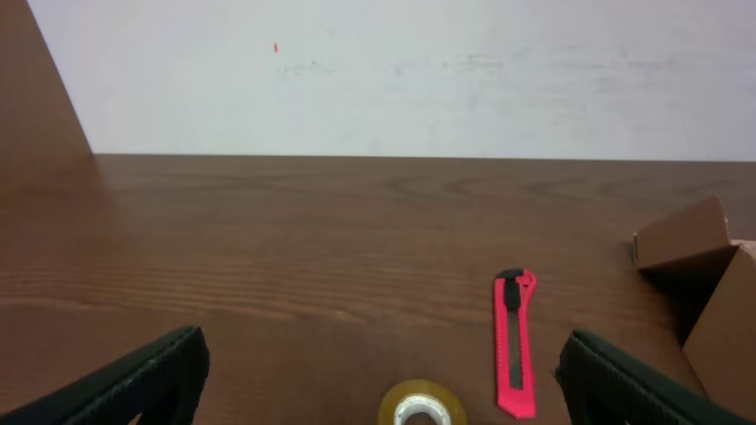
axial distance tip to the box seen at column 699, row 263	17.3 cm
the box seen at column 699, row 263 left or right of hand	right
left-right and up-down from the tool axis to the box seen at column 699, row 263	24.5 cm right, 9.0 cm down
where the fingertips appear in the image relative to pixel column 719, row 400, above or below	above
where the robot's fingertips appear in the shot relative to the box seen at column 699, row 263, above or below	below
